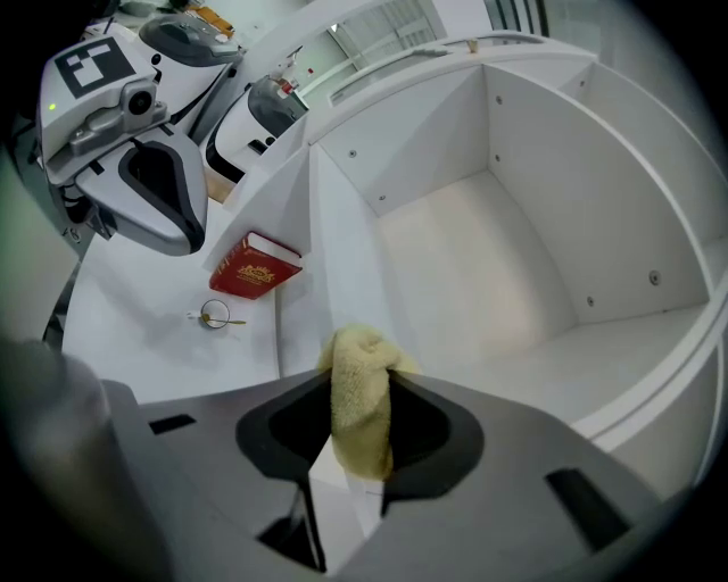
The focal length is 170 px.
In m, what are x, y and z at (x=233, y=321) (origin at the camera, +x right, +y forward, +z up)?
(-0.432, 0.474, -0.111)

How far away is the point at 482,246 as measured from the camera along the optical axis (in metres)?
0.29

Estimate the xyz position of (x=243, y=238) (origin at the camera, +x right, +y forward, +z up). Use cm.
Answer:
(-28.2, 33.9, 11.4)

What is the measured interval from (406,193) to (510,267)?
271 mm

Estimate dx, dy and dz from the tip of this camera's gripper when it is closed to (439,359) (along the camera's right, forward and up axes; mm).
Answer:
(143, 180, -80)

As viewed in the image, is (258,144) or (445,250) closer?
(445,250)

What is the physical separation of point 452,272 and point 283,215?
380mm

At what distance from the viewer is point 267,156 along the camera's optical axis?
413mm

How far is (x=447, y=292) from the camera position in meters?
0.31

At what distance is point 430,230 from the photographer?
0.35 m

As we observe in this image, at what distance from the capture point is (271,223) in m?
0.36

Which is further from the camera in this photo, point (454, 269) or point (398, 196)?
point (398, 196)

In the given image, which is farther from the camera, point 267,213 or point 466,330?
point 267,213

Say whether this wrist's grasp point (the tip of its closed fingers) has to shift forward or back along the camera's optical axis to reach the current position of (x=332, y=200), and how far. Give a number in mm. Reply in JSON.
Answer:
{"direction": "forward", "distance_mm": 97}

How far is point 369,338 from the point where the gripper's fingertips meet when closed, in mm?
22

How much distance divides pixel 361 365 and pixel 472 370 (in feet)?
0.88

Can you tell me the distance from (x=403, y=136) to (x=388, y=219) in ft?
0.65

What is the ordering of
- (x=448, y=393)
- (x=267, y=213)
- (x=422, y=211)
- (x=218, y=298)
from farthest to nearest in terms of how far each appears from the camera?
(x=218, y=298) → (x=422, y=211) → (x=267, y=213) → (x=448, y=393)

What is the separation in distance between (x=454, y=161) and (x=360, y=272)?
327 mm

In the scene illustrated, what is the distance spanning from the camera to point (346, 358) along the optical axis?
9.3 cm

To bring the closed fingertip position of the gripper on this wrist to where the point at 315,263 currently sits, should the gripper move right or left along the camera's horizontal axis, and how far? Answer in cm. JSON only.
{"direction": "left", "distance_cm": 3.8}

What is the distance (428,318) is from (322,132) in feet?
1.23

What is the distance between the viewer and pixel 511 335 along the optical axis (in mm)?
233

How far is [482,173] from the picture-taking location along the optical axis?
1.025 feet

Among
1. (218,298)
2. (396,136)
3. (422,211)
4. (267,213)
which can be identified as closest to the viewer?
(396,136)

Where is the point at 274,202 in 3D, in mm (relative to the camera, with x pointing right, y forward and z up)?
(-191, 313, 177)

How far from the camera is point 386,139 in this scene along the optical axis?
0.785ft
